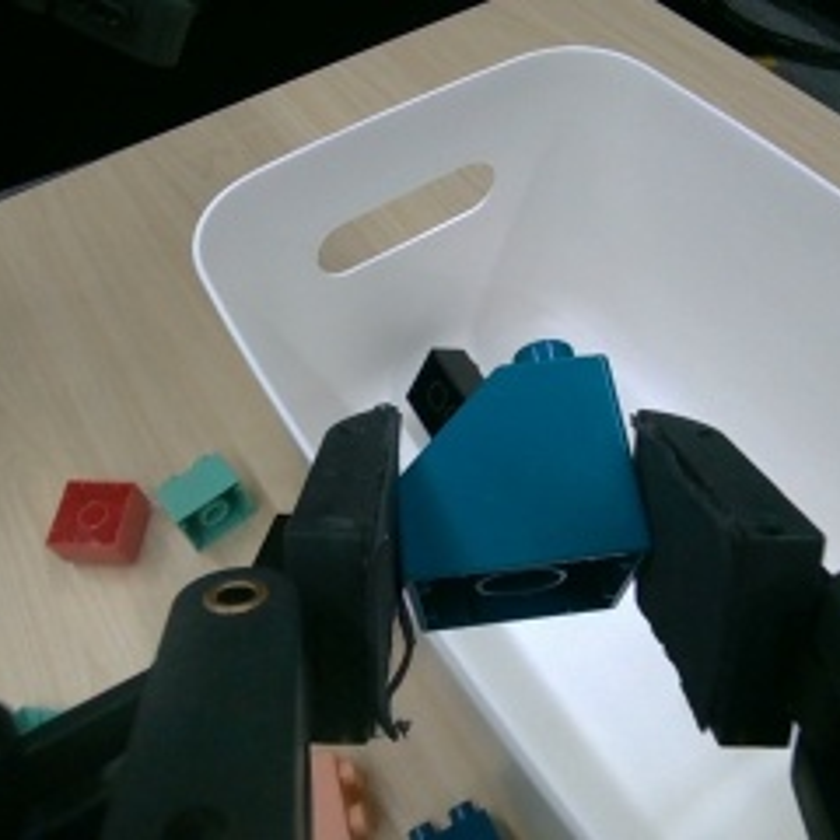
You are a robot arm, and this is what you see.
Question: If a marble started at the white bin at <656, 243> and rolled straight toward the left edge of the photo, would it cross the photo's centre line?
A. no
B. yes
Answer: B. yes

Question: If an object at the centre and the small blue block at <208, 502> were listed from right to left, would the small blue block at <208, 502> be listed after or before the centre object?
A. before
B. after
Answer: B. after

